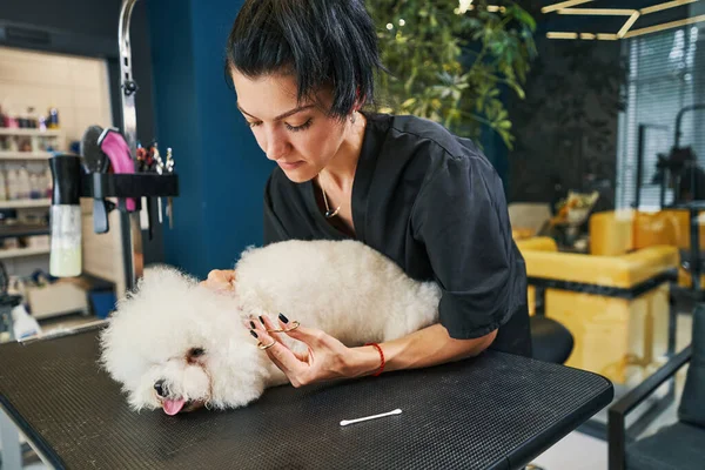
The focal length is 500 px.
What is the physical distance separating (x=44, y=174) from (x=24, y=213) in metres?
0.32

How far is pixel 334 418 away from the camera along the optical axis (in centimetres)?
74

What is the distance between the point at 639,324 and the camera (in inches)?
85.3

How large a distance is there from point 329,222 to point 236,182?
4.49 feet

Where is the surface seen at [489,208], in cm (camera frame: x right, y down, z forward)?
(24, -5, 88)

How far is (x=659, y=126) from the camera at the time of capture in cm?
193

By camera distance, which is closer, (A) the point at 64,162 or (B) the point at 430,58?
(A) the point at 64,162

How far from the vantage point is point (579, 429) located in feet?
7.07

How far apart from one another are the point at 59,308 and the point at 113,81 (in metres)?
1.89

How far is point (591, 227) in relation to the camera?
2.29 metres

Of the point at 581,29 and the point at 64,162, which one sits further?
the point at 581,29

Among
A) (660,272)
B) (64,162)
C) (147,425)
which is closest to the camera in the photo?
(147,425)

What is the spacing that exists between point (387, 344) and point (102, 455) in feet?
1.51

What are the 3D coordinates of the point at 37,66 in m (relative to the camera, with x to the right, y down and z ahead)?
(-2.31, -1.24, 3.67)

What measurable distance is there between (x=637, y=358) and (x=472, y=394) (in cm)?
176

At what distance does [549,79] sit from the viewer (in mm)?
2283

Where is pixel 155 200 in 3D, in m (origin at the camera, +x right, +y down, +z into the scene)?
(-0.50, -0.09, 1.28)

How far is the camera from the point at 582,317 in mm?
2303

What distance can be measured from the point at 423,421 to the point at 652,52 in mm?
1837

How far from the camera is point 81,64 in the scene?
3.92m

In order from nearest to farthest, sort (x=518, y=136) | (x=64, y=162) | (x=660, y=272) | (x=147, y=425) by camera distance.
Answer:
(x=147, y=425)
(x=64, y=162)
(x=660, y=272)
(x=518, y=136)

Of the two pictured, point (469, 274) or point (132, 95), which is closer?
point (469, 274)

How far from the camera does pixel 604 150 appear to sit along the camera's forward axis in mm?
2139
